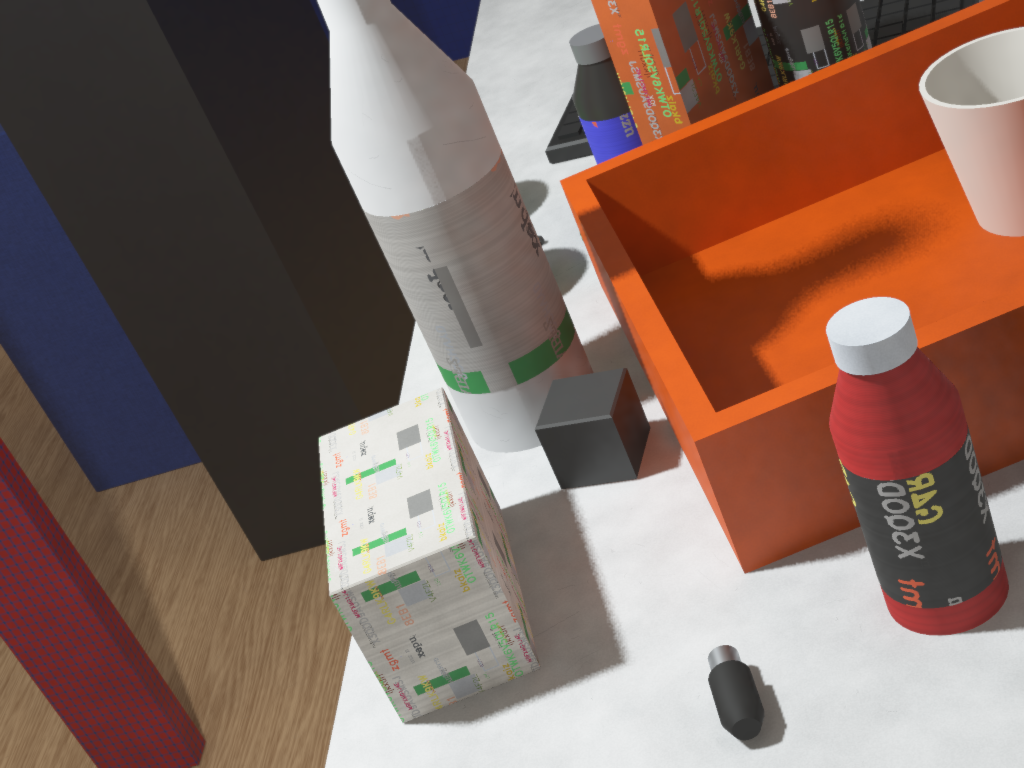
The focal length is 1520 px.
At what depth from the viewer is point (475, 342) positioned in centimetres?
77.3

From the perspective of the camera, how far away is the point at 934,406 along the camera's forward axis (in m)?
0.546

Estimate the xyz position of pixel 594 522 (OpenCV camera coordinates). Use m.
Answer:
(0.040, 0.067, 0.736)

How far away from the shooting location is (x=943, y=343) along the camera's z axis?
0.625 m

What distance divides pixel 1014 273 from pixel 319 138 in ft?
6.189

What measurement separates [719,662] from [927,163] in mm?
410

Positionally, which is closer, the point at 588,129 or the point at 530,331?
the point at 530,331

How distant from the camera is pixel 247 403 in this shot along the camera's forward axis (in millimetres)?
2354

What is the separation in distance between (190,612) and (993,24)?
189.7 centimetres

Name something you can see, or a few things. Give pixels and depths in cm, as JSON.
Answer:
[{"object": "box", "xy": [422, 558], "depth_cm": 62.6}, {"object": "plug", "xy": [735, 693], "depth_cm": 58.5}]

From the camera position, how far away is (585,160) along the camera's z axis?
1.085 meters

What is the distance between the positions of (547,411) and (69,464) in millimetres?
2509

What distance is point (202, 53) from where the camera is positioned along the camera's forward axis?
2.142 m

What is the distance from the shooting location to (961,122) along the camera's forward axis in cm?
76.2

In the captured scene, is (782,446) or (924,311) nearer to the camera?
(782,446)

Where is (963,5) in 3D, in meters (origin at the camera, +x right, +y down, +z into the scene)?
(0.306, -0.257, 1.031)

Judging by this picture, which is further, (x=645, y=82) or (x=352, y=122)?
(x=645, y=82)

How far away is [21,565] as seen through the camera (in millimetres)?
1969
